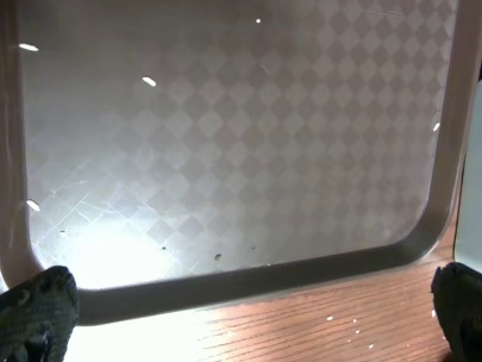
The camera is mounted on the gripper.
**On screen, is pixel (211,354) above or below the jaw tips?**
below

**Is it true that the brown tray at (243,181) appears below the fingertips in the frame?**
no

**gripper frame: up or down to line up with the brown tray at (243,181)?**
down

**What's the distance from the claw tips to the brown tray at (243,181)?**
approximately 13.7 cm

